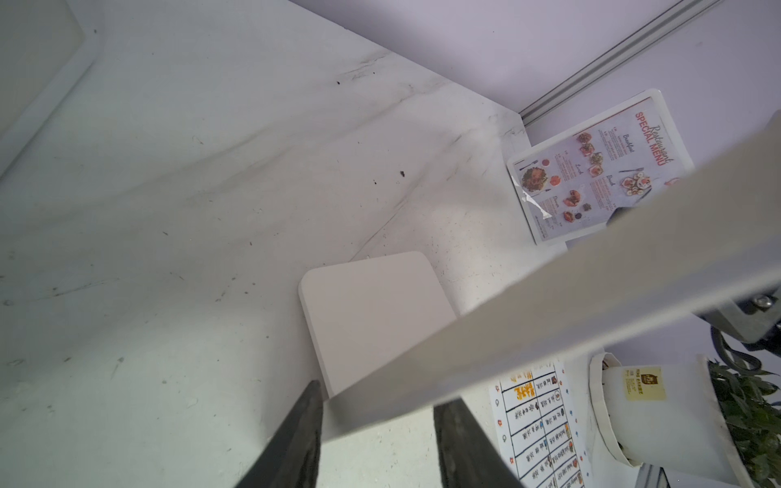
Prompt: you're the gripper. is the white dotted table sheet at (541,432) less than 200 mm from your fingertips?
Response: nope

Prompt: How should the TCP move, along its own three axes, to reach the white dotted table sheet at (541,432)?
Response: right: 202 mm, down: 277 mm, forward: 146 mm

